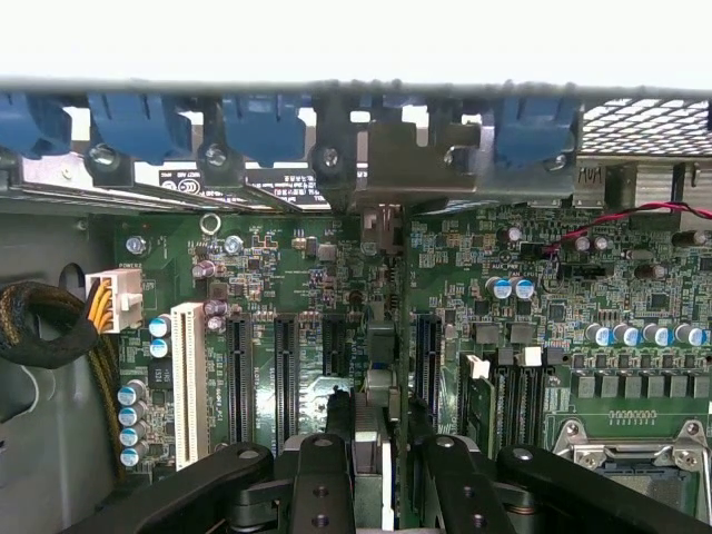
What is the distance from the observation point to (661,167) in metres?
0.16

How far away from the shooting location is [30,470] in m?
0.15

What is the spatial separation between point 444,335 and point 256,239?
0.09 metres

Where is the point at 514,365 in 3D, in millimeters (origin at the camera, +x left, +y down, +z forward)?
(-69, 40, 189)

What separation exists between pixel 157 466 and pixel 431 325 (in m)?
0.14

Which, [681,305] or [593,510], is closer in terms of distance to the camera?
[593,510]

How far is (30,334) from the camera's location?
0.13m

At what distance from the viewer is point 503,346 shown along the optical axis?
192 millimetres

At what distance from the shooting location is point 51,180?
8.7 centimetres

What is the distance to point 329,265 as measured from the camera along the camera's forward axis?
190 mm

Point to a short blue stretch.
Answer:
[378,364]

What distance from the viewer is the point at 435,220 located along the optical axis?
189mm

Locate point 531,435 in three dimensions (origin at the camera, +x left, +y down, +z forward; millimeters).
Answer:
(-79, 73, 195)

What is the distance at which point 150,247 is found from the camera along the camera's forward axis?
186 millimetres

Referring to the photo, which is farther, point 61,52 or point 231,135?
point 231,135

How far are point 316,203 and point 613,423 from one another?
166 mm

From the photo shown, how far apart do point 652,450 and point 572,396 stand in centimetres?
4.4

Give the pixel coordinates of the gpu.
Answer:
(379,334)

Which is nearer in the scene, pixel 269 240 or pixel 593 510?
pixel 593 510
